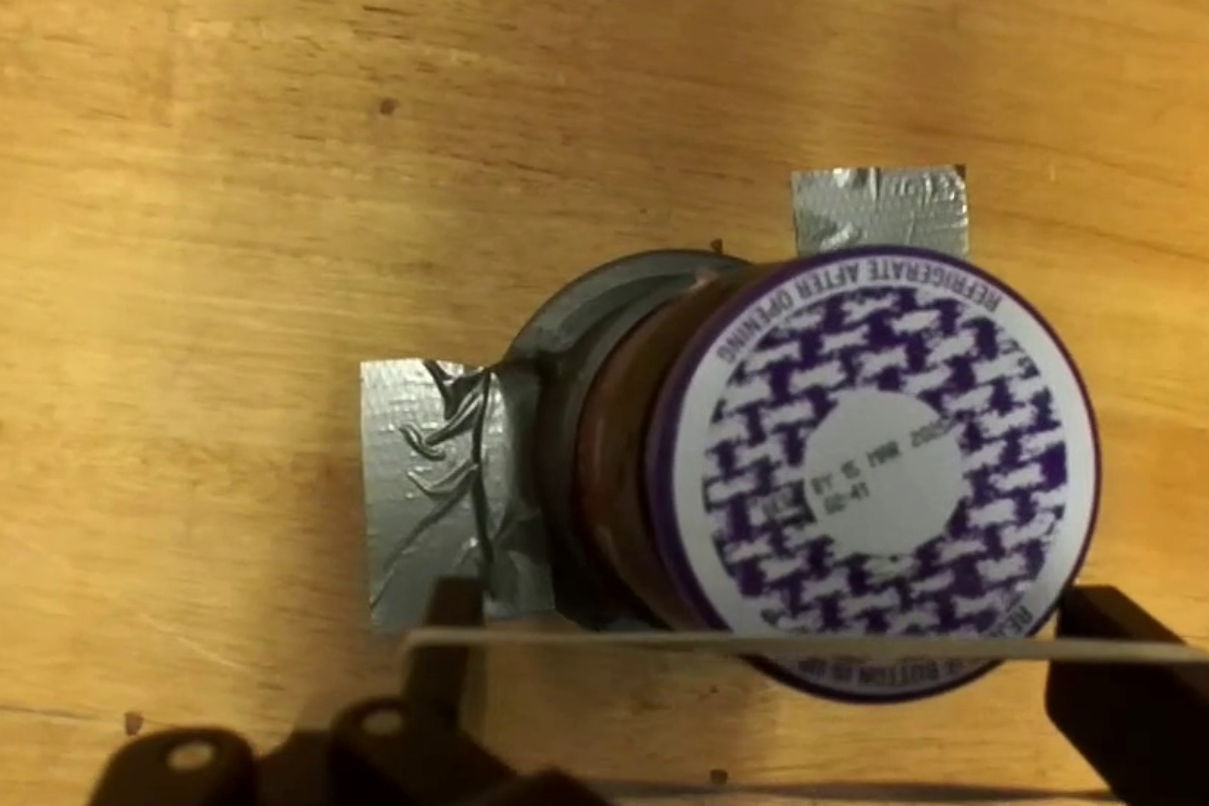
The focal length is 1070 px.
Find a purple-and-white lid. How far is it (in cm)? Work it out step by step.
Pixel: (874, 437)
Edges: (650, 436), (1096, 444)
Span in pixels = √((1096 − 650)² + (444 − 436)²) = 446 px
Real span ≈ 6.5 cm
Depth = focal length × real span / span in pixels = 1070 × 6.5 / 446 = 15.6 cm
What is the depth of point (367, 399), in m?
0.28
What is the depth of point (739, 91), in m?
0.28
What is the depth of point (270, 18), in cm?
26.8
